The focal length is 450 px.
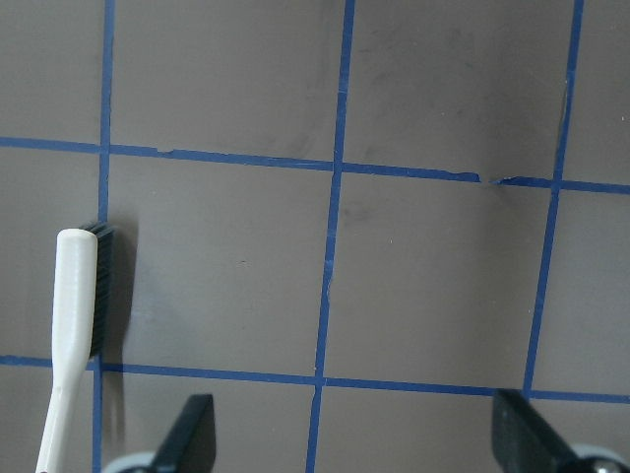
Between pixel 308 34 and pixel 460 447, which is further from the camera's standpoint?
pixel 460 447

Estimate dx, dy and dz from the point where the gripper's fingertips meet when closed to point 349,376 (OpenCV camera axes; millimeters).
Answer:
(22, 100, 348)

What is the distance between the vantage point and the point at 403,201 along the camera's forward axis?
0.484 m

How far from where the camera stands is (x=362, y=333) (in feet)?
1.647

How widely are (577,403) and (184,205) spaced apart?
0.492 m

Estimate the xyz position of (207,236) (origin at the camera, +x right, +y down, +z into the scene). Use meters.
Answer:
(-0.121, 0.004, 0.486)

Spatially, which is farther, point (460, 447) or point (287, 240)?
point (460, 447)

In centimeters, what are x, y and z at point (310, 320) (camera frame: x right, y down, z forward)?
(-1.1, 9.6, 49.9)

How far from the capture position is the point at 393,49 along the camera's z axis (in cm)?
46.4

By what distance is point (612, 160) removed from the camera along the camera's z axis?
18.99 inches

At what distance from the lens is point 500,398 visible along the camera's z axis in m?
0.141

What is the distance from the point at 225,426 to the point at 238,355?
0.279ft

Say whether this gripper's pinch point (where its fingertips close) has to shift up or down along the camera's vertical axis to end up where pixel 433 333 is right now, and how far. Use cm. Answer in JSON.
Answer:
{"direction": "down", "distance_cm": 5.1}

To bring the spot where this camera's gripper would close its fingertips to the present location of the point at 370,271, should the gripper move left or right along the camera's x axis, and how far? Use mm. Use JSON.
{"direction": "right", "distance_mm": 43}

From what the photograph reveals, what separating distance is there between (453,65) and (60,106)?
40.6 cm

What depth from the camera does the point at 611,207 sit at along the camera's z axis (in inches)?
19.24

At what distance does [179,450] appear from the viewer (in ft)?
0.362

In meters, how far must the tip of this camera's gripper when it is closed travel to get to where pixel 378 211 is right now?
0.340

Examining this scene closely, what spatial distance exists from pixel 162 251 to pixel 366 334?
9.39 inches

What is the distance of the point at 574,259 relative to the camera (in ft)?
1.625

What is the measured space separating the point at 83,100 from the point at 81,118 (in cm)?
1.9

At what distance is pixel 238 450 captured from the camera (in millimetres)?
517

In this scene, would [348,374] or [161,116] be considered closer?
[161,116]

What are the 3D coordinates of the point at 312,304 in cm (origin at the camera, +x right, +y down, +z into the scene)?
(-0.9, 7.7, 49.7)

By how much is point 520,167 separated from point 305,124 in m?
0.231
